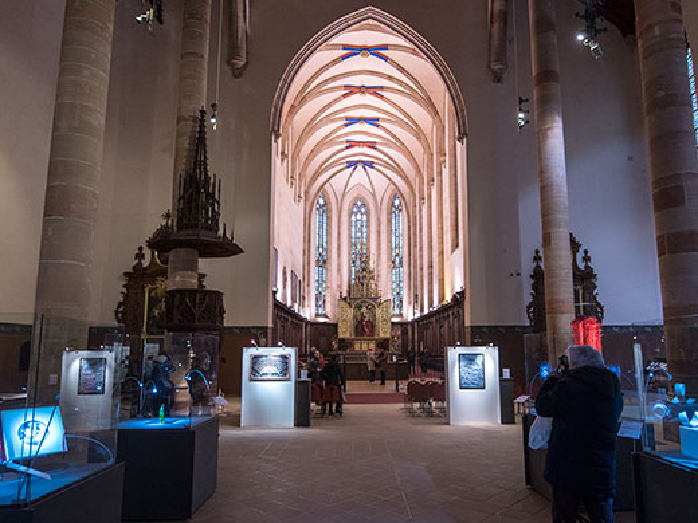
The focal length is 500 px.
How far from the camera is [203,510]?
418 cm

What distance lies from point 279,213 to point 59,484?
1649cm

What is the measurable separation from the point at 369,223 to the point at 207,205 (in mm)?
28351

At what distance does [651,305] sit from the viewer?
46.9ft

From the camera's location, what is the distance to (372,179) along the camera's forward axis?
34.7 m

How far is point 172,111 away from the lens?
15609mm

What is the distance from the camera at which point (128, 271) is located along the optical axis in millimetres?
14680

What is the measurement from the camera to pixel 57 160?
612cm

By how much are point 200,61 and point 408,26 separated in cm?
828

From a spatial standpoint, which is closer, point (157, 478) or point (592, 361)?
point (592, 361)

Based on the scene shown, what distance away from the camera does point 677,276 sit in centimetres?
550

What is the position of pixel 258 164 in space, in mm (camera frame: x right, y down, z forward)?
(-2664, -2876, 15174)

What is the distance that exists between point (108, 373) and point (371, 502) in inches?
98.2

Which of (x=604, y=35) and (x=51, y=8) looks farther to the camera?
(x=604, y=35)

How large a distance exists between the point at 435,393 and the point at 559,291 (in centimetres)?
327

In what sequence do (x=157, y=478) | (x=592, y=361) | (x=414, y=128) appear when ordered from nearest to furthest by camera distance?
(x=592, y=361) < (x=157, y=478) < (x=414, y=128)

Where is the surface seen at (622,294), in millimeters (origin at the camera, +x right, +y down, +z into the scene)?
(8173, 994, 14403)

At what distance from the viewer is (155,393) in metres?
4.42

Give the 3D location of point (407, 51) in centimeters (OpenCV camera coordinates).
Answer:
(228, -799, 1927)

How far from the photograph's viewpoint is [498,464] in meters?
5.68

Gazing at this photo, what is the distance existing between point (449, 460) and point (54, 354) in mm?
4802

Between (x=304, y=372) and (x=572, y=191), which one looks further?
(x=572, y=191)

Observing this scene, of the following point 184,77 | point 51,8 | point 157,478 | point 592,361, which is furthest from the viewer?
point 51,8
